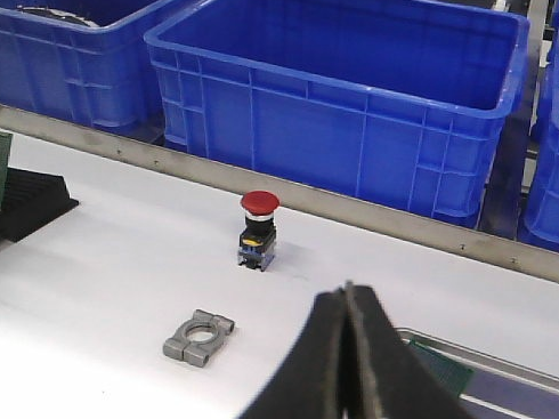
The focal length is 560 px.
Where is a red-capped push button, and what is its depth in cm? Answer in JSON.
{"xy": [259, 202], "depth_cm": 55.9}
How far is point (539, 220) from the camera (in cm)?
61.3
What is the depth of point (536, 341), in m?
0.54
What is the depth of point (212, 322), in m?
0.49
